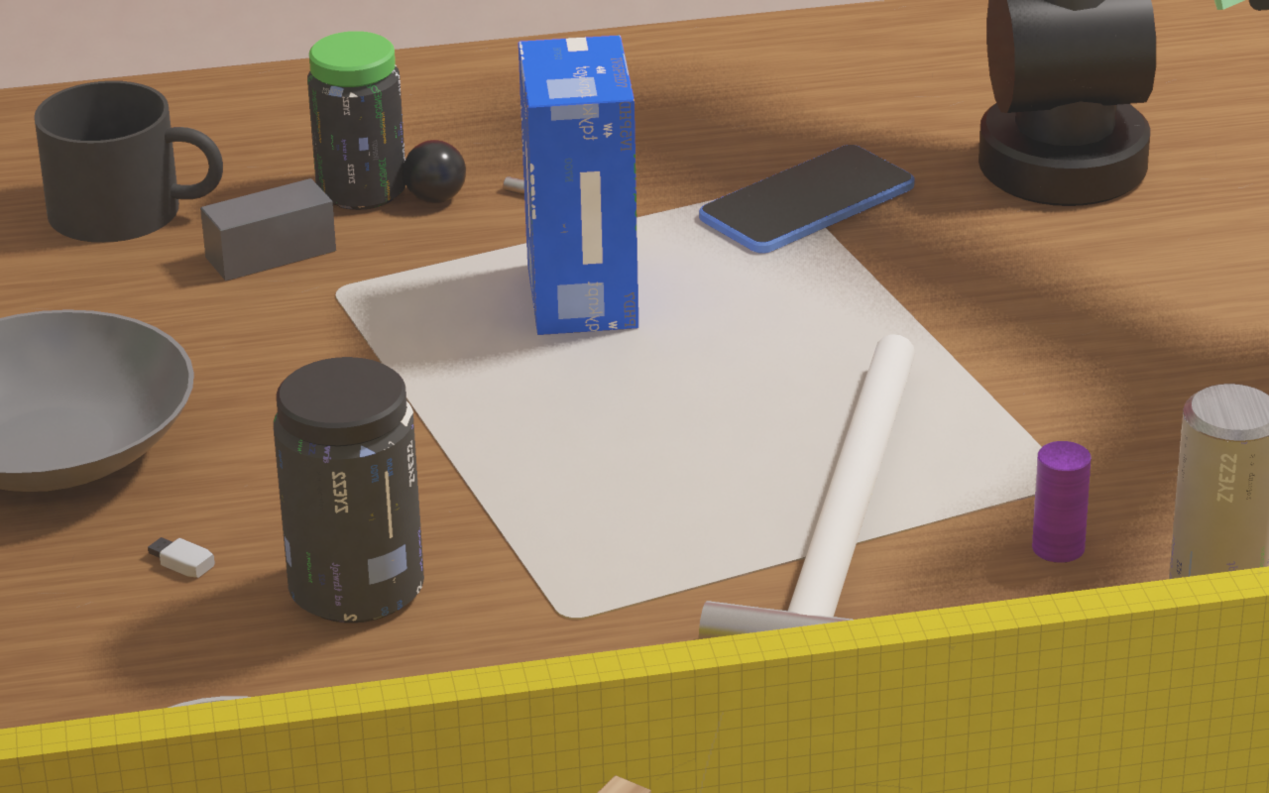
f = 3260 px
**Need depth of the ball @ (x=434, y=171) from the camera. (Unit: feet) Format: JSON**
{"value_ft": 7.2}

**i need the depth for the can @ (x=1222, y=483)
(Unit: feet) Format: JSON**
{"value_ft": 5.7}

**between the surface at (x=1079, y=532) and the surface at (x=9, y=254) which is further from camera
Format: JSON**
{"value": "surface at (x=9, y=254)"}

**What is the depth value of the jar @ (x=356, y=119)? (Unit: feet) Format: JSON**
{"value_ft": 7.1}

**Order the mug @ (x=114, y=161) and the surface at (x=71, y=69) by distance to the camera: which is closest? Format: JSON**
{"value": "mug @ (x=114, y=161)"}

